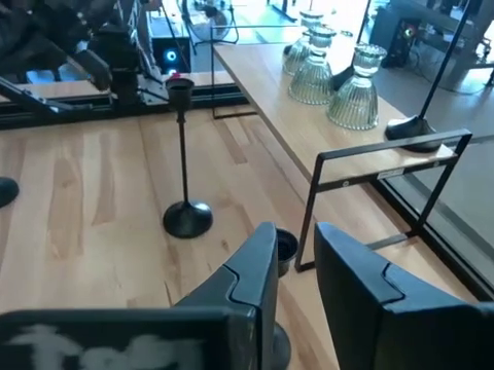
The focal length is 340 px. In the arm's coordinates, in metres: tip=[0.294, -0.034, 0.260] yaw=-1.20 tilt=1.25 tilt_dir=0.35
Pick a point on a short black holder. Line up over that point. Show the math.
Short black holder: at (187, 215)
Going straight down, the gripper lands: below the image
Error right in the image ≈ -0.112 m
Error up in the image ≈ 0.259 m
Image right, in the arm's axes = (cos(yaw), sin(yaw)) = (cos(-1.20), sin(-1.20)) = (0.362, -0.932)
Image up, in the arm's axes = (-sin(yaw), cos(yaw)) = (0.932, 0.362)
Move = error right × image right + error up × image up = -0.112 × (0.362, -0.932) + 0.259 × (0.932, 0.362) = (0.201, 0.198) m
Target = tip + move = (0.294, -0.034) + (0.201, 0.198) = (0.495, 0.164) m
Distance to move = √(0.201² + 0.198²) = 0.282 m
Already lined up (within 0.02 m)? 0.282 ≥ 0.02, so no
